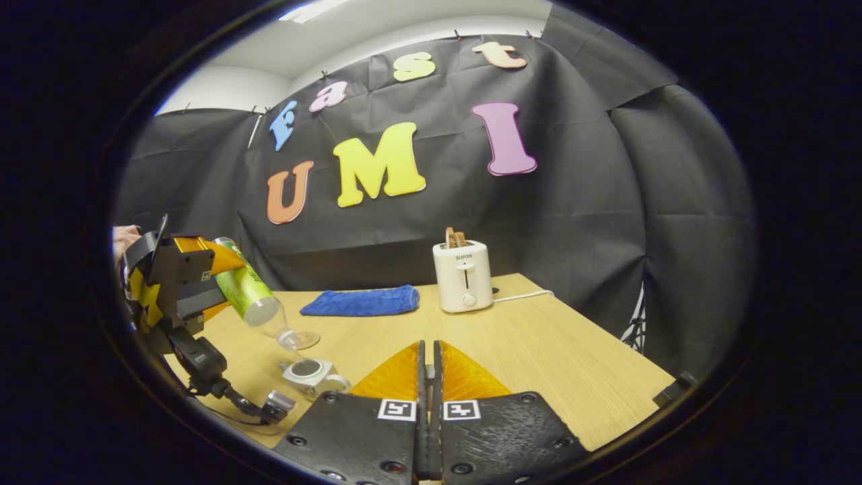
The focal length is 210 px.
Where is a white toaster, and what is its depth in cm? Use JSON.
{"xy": [462, 275], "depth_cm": 46.2}
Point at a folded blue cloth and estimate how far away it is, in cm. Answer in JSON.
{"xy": [360, 300], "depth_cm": 58.0}
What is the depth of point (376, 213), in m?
0.74
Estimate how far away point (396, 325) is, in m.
0.44
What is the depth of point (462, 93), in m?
0.62
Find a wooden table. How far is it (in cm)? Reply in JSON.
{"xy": [539, 351], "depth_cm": 26.3}
